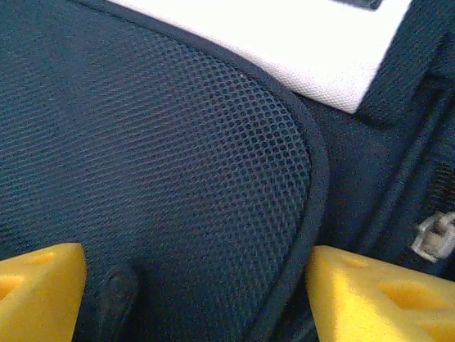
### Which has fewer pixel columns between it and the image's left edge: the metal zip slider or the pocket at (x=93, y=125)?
the pocket

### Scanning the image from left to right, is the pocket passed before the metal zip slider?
yes

